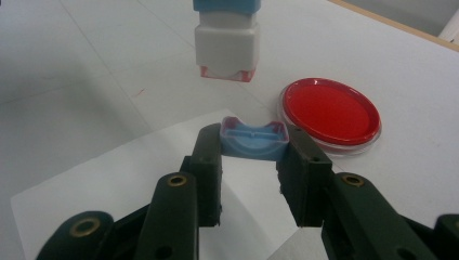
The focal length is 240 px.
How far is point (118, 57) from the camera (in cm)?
23.7
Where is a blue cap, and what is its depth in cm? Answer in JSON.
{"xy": [252, 142], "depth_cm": 7.9}
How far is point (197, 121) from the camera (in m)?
0.18
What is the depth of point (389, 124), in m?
0.20
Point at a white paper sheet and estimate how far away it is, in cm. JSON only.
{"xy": [107, 179], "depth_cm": 13.8}
